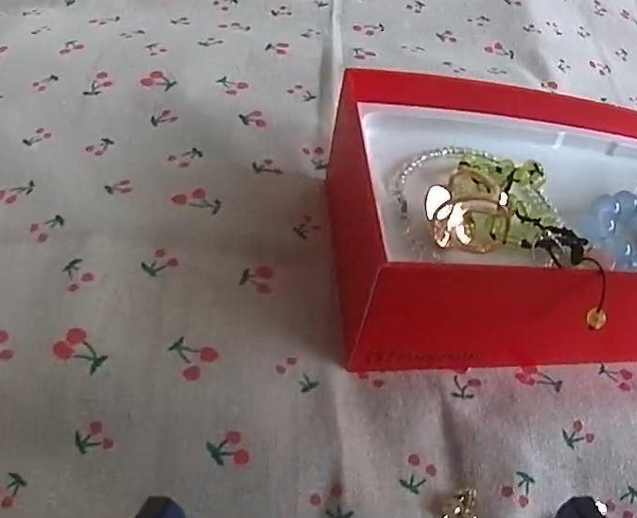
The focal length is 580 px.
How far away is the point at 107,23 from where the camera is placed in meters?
0.31

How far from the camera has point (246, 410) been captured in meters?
0.17

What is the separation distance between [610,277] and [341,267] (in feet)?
0.29

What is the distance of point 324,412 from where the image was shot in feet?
0.57

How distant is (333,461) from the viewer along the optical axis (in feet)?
0.53

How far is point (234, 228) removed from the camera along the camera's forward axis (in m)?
0.21

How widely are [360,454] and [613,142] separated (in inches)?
6.62

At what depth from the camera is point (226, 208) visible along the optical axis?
21.7 centimetres

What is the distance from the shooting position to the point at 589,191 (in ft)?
0.69

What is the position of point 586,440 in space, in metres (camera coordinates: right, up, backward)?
(0.091, -0.060, -0.175)

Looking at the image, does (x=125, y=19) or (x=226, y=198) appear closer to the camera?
(x=226, y=198)

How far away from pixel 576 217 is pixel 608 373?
6.0 cm

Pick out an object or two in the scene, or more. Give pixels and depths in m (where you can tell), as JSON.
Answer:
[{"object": "gold bead", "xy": [596, 319], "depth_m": 0.157}, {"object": "small gold earring", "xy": [458, 507], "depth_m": 0.158}, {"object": "bedspread", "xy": [12, 233], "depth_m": 0.198}, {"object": "gold clip", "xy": [461, 215], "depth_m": 0.185}, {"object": "blue bead bracelet", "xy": [619, 229]}, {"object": "green bead bracelet", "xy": [514, 188]}]

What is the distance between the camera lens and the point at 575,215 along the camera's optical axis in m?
0.20

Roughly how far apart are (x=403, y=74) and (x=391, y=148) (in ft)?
0.10

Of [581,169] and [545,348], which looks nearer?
[545,348]

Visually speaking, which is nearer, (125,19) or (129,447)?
(129,447)

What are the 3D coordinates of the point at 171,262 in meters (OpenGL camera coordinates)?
(-0.051, 0.000, -0.198)
